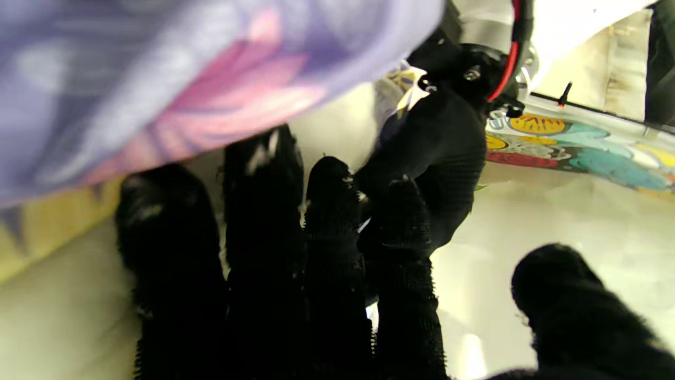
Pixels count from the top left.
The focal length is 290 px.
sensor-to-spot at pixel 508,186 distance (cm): 97
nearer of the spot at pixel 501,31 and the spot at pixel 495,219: spot at pixel 501,31
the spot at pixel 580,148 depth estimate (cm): 97
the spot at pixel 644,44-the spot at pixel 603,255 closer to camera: spot at pixel 603,255
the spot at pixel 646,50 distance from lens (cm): 230
